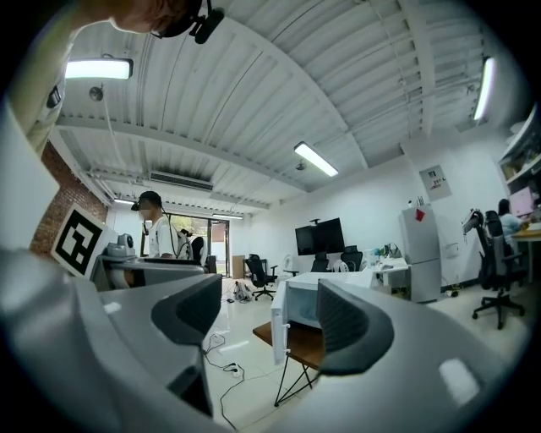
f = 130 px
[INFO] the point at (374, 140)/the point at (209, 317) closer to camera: The point at (209, 317).
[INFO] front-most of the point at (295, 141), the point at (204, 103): The point at (204, 103).
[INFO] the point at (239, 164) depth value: 253 cm.
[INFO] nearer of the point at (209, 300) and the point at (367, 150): The point at (209, 300).
